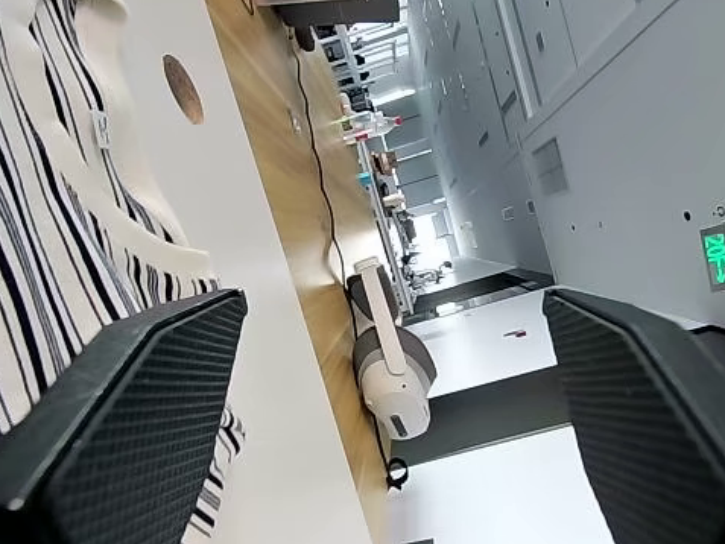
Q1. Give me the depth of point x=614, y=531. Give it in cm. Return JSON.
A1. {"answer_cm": 7.5}

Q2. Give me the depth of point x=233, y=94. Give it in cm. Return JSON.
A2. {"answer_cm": 44.6}

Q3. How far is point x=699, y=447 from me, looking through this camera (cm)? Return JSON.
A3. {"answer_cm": 5.3}

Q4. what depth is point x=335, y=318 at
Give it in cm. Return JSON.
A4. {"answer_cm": 62.8}

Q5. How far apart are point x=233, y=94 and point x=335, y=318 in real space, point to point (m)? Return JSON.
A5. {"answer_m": 0.304}

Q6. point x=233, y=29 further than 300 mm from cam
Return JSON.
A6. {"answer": true}

